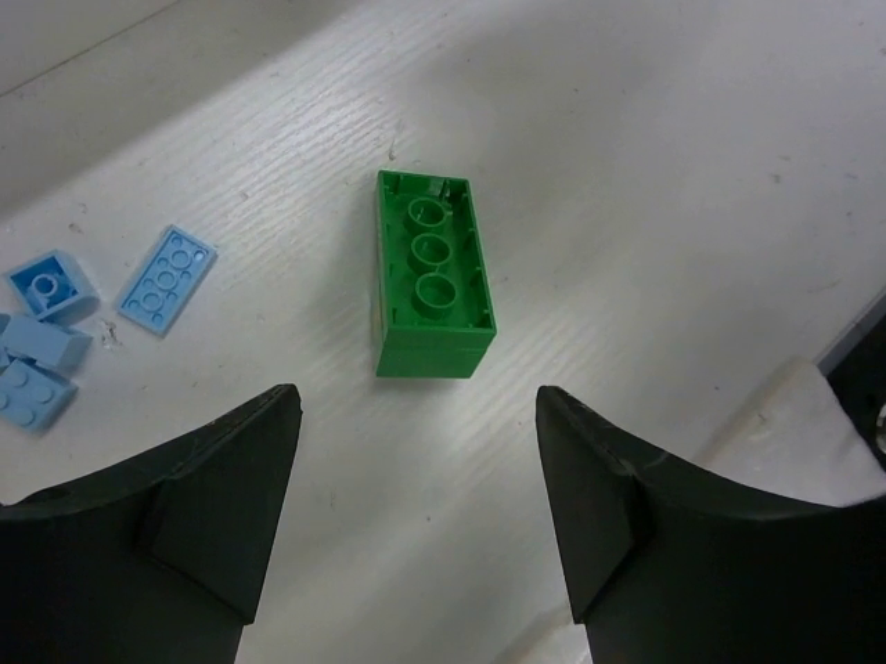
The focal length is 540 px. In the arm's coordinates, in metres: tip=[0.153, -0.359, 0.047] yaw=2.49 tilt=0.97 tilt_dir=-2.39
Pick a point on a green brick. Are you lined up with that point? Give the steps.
Green brick: pixel (435, 303)
Where the gripper would land if lowered vertically: (401, 393)
Offset right in the image ~ 0.006 m
Offset up in the image ~ 0.028 m
Image right, in the arm's axes = (cos(yaw), sin(yaw)) = (cos(2.49), sin(2.49)) = (-0.795, 0.606)
Image up, in the arm's axes = (-sin(yaw), cos(yaw)) = (-0.606, -0.795)
Move = offset right * image right + offset up * image up = 0.006 * (-0.795, 0.606) + 0.028 * (-0.606, -0.795) = (-0.022, -0.019) m
Goal = tip + move = (0.153, -0.359) + (-0.022, -0.019) = (0.131, -0.378) m
Distance to move = sqrt((-0.022)**2 + (-0.019)**2) = 0.029 m
Lined up (within 0.02 m)? 0.029 >= 0.02, so no
